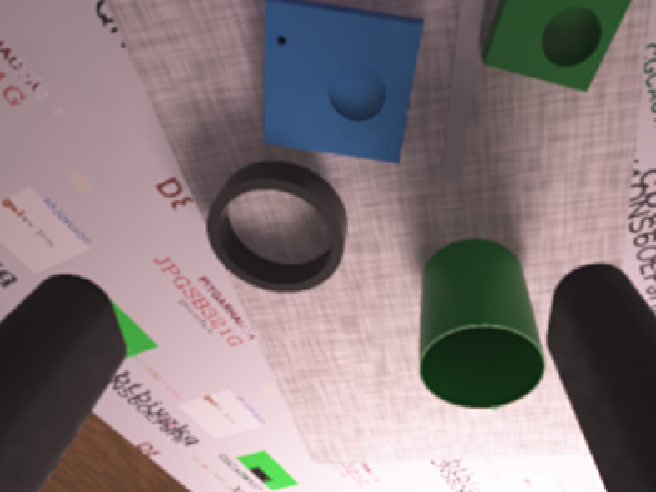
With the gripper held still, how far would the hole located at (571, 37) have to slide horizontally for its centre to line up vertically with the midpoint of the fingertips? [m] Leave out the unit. 0.09
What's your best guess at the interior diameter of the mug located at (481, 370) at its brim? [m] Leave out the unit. 0.07
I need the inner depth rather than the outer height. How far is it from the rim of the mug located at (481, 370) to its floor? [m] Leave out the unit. 0.08
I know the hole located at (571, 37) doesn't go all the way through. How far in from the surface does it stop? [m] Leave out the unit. 0.01
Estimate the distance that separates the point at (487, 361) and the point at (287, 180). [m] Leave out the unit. 0.18
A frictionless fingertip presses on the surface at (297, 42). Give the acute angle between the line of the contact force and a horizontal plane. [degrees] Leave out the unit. 90
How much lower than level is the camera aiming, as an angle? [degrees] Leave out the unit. 53
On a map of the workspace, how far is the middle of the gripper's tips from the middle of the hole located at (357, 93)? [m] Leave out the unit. 0.05
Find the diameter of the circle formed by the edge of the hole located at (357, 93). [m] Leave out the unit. 0.03
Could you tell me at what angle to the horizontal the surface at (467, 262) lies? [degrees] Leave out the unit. 89
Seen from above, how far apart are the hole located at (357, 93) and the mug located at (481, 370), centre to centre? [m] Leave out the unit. 0.16
